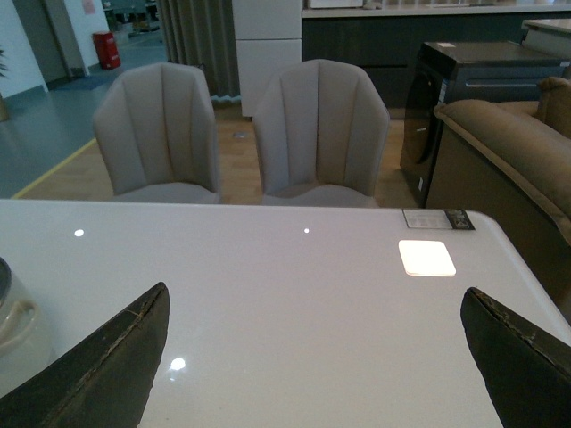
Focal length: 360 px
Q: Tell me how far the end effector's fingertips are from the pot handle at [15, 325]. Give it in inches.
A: 16.6 inches
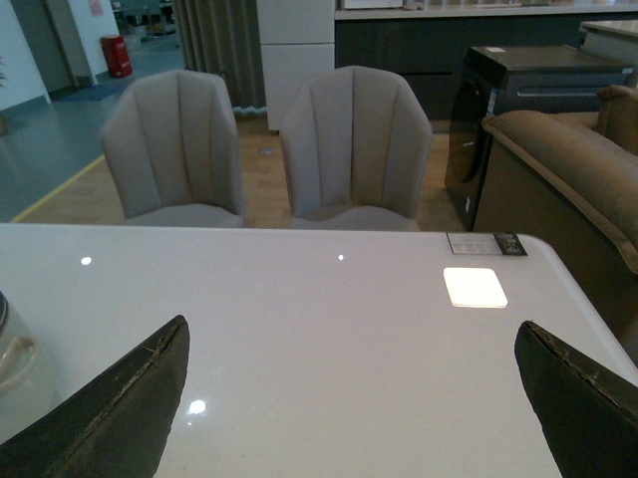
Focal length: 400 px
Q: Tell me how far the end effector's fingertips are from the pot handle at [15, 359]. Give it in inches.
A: 16.9 inches
